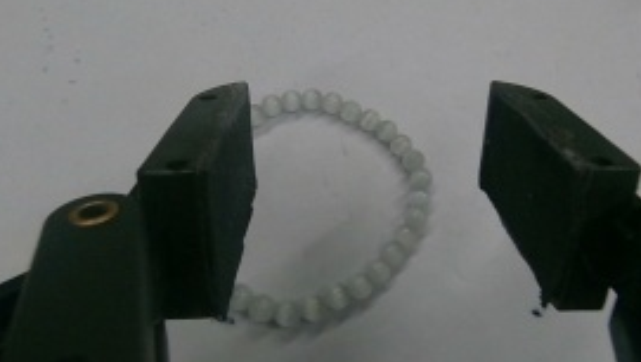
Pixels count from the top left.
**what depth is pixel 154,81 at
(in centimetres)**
Roughly 15.1cm.

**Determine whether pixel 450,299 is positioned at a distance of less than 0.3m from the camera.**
Yes.

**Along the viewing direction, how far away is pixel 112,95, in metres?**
Roughly 0.148m.

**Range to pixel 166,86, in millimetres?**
Roughly 150mm.

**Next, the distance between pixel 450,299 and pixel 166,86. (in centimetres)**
Roughly 9.8cm.

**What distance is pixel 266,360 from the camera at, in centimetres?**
Roughly 11.6cm.

